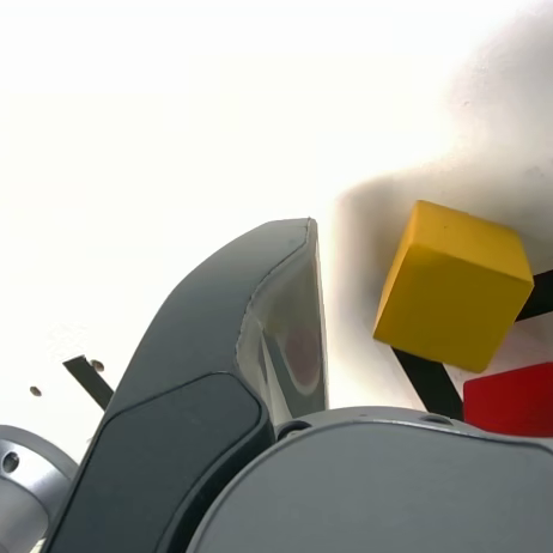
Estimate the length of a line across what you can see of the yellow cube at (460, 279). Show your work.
Real span ≈ 5.5 cm
Edges: (431, 360), (482, 219)
Span in the image = √((482 - 431)² + (360 - 219)²) = 150 px
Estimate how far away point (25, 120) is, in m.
0.21
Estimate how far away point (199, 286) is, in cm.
9.4
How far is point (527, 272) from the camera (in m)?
0.15
